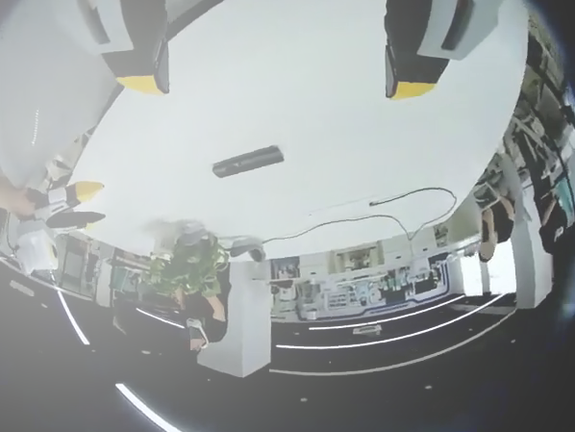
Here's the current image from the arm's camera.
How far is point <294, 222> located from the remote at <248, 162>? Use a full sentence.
The segment joining point <294, 222> and the remote at <248, 162> has a length of 37.6 cm.
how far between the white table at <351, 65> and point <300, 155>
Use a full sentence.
Measured in 3D, the distance from the white table at <351, 65> to point <300, 155> is 20.4 cm.
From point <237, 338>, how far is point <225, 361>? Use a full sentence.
The direct distance between point <237, 338> and point <225, 361> works out to 54.1 cm.
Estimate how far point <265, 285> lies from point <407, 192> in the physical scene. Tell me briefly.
The Euclidean distance from point <407, 192> to point <265, 285> measures 331.2 cm.
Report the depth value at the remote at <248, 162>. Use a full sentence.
In camera coordinates, the remote at <248, 162> has a depth of 37.8 cm.
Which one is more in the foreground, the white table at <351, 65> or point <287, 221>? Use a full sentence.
Depth-wise, of the white table at <351, 65> and point <287, 221>, the nearer is the white table at <351, 65>.
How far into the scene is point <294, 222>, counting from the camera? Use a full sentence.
Seen from the camera, point <294, 222> lies at a depth of 71.7 cm.
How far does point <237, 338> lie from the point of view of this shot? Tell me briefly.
The depth of point <237, 338> is 270.6 cm.
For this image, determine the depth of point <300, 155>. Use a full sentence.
In this image, the depth of point <300, 155> is roughly 38.5 cm.
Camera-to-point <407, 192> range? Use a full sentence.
By my estimate, point <407, 192> is 55.9 cm from the camera.
